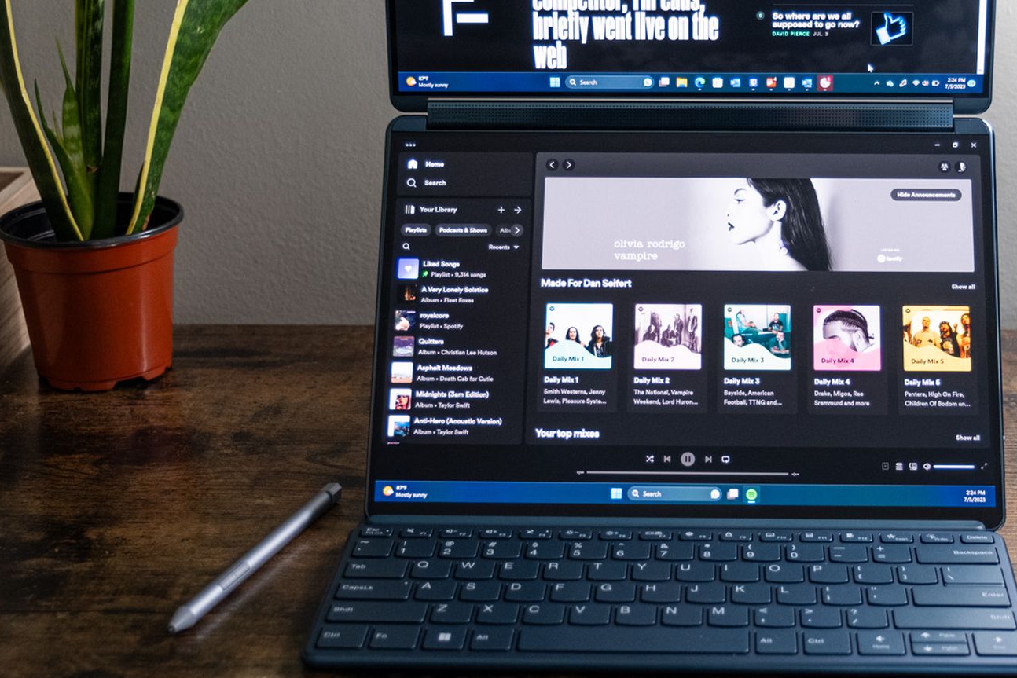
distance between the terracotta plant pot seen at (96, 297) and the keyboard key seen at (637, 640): 380 mm
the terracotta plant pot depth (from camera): 914 mm
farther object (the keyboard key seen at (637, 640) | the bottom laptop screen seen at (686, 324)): the bottom laptop screen
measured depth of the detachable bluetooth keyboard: 729 mm
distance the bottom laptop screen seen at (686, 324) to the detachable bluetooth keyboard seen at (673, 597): 137 mm
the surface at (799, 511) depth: 791 mm
